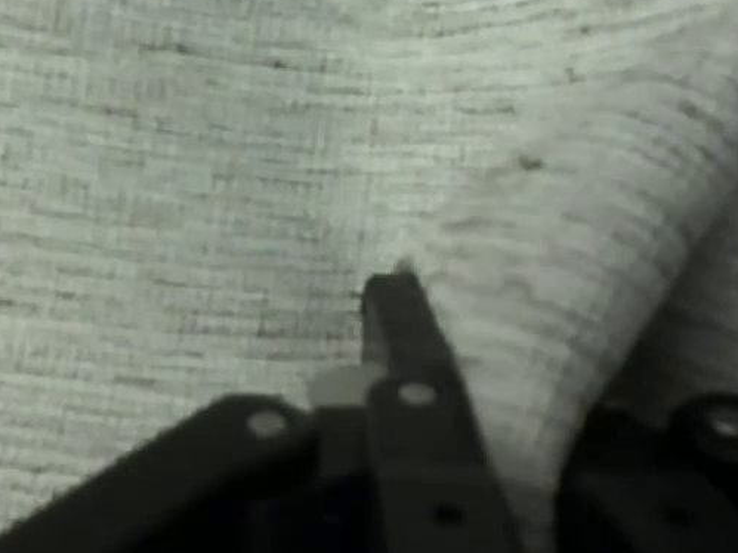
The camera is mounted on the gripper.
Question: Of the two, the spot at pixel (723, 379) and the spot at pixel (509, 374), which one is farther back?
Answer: The spot at pixel (723, 379)

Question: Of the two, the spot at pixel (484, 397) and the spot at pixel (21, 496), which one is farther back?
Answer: The spot at pixel (21, 496)

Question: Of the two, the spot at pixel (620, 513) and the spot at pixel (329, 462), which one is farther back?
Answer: The spot at pixel (329, 462)

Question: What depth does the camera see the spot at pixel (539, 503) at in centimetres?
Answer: 11.8 cm

